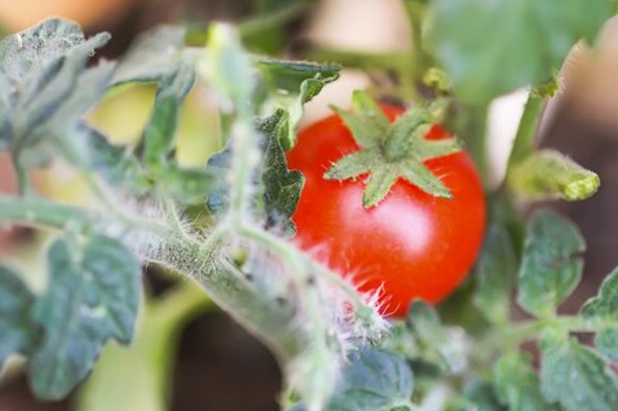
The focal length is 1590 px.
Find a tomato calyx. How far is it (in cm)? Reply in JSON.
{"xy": [391, 149], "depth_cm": 24.5}
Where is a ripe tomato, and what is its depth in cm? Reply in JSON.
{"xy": [394, 226], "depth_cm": 24.6}
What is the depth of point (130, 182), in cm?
21.3
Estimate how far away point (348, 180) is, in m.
0.248
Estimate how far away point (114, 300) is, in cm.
20.5
